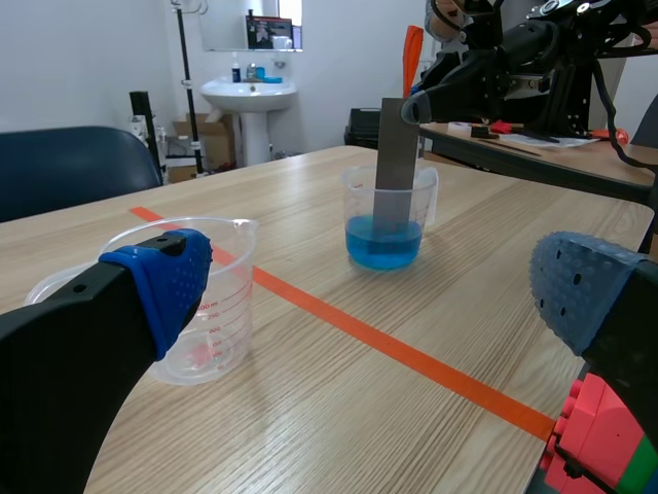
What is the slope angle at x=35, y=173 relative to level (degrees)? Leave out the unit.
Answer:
66
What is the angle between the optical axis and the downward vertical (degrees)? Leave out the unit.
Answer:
64
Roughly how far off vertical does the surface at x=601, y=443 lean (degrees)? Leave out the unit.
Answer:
3
